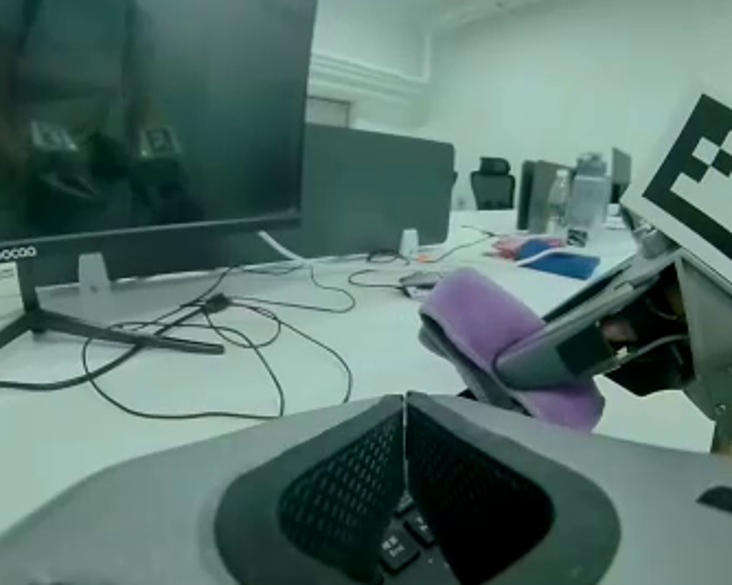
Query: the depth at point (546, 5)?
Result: Along the camera's viewing axis, point (546, 5) is 214.1 centimeters out.
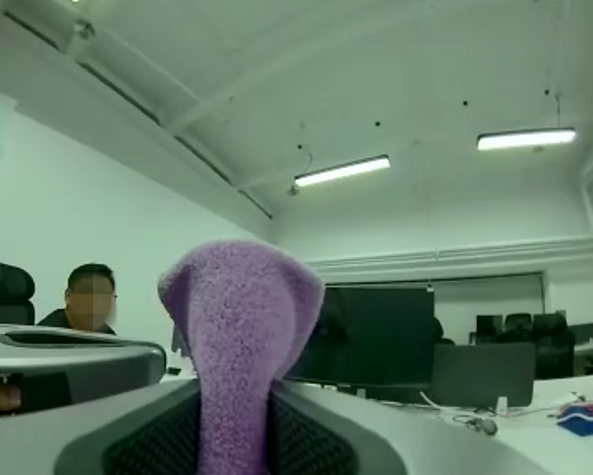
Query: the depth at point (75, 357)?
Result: Along the camera's viewing axis, point (75, 357) is 7.2 centimeters out.
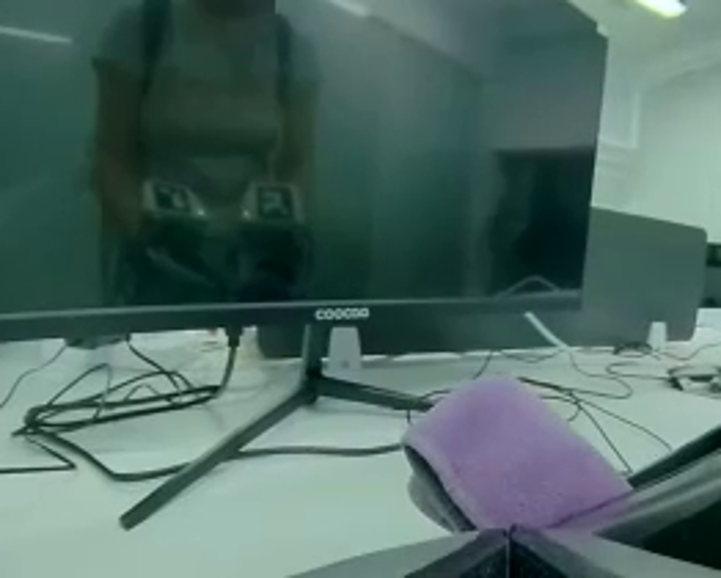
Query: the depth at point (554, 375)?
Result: Along the camera's viewing axis, point (554, 375) is 51.1 centimeters out.
